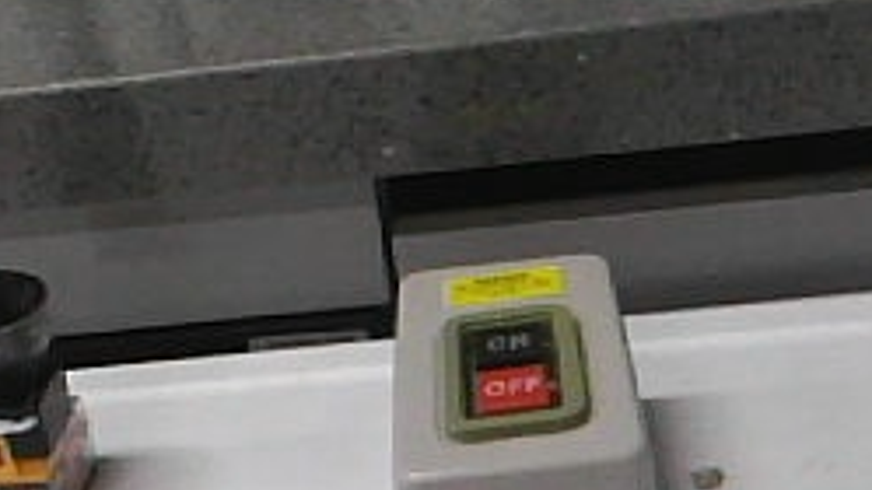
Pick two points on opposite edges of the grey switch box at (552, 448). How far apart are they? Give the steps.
Actual size ≈ 5.5 cm
Edges: (395, 464), (646, 439)
Size in the image = √((646 - 395)² + (464 - 439)²) = 252 px
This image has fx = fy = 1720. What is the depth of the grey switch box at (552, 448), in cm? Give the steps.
Distance from the camera = focal length × actual size / size in the image = 1720 × 5.5 / 252 = 37.5 cm
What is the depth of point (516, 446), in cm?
37.9
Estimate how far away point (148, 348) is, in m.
0.552
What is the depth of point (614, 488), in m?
0.372
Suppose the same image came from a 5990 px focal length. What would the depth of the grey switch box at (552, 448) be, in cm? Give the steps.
Distance from the camera = focal length × actual size / size in the image = 5990 × 5.5 / 252 = 130.7 cm
